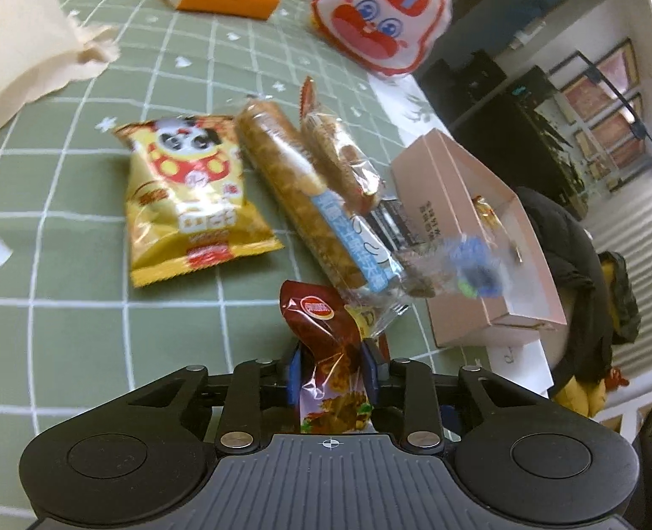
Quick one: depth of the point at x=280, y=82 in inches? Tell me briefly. Around 11.3 inches.
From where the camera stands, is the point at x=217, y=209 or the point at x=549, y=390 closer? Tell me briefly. The point at x=217, y=209 is nearer.
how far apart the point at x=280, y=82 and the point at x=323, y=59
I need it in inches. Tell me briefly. Roughly 5.5 inches in a straight line.
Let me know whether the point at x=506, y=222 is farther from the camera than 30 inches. no
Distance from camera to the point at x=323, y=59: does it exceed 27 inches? no
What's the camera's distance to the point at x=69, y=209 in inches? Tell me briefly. About 4.9 inches from the camera.
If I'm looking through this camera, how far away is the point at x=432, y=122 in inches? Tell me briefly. Roughly 19.1 inches from the viewpoint.
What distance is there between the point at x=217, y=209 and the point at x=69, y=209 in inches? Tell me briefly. That's roughly 3.4 inches.
